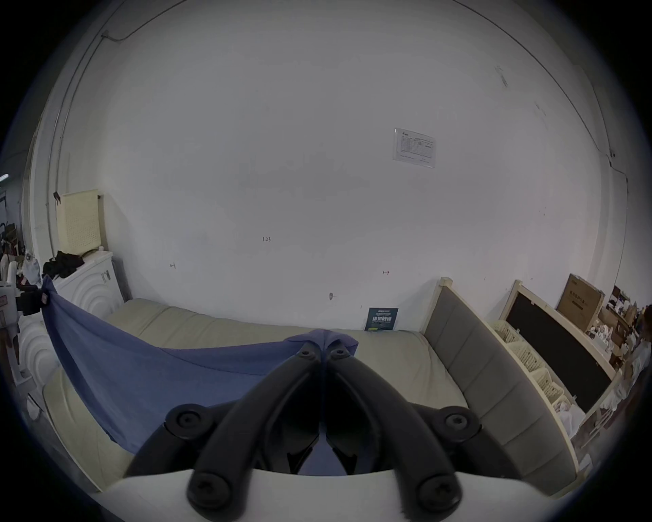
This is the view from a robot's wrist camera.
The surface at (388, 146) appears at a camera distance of 75.6 centimetres.
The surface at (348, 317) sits 105.8 centimetres from the camera.
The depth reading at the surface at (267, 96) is 66.2 centimetres.
